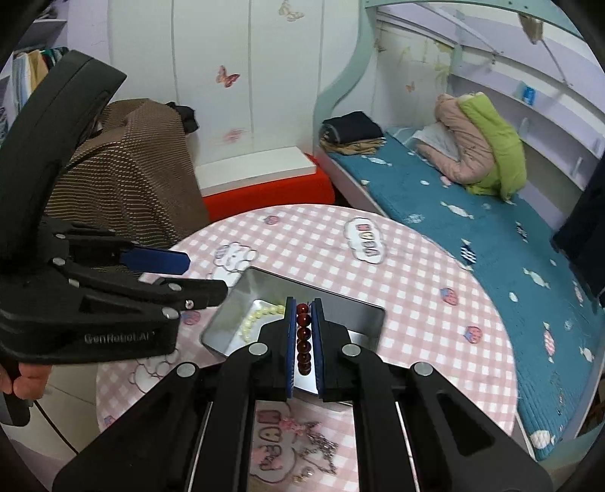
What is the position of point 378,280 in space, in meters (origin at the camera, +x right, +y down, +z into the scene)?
(0.102, 0.046, 0.298)

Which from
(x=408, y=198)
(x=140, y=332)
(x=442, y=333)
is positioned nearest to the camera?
(x=140, y=332)

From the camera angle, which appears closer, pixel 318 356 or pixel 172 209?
pixel 318 356

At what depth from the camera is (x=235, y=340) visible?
23.7 cm

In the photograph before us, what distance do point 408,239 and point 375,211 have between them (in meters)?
0.613

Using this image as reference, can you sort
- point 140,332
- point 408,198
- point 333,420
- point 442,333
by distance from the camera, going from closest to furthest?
point 140,332 < point 333,420 < point 442,333 < point 408,198

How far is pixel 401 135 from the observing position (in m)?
1.357

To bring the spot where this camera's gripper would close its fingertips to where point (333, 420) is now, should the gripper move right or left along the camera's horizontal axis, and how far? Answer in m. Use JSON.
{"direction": "right", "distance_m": 0.030}

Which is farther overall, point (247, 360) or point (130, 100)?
point (130, 100)

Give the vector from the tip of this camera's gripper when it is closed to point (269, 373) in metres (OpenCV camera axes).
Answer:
(-0.012, 0.007, -0.059)

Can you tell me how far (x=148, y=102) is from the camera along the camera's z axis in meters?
0.600

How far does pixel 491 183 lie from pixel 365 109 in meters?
0.903

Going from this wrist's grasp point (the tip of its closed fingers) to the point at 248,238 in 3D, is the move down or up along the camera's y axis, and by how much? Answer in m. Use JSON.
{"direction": "up", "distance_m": 0.048}

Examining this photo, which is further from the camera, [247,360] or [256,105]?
[256,105]

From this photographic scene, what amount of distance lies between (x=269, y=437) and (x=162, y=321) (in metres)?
0.185

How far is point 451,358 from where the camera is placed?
0.212m

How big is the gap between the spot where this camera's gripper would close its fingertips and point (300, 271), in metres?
0.180

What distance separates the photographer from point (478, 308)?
0.255 meters

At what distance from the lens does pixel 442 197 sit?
94.0 cm

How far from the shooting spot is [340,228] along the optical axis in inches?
14.46

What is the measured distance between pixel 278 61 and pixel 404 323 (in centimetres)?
130.6

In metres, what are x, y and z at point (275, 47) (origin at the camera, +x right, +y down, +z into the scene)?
(-0.139, -1.039, 0.886)

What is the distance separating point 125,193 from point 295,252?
19.24 inches

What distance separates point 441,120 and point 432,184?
18.40 inches

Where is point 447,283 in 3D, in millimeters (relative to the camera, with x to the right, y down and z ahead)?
(211, 54, 289)

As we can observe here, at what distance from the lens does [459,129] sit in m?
0.932

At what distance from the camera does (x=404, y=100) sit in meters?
1.297
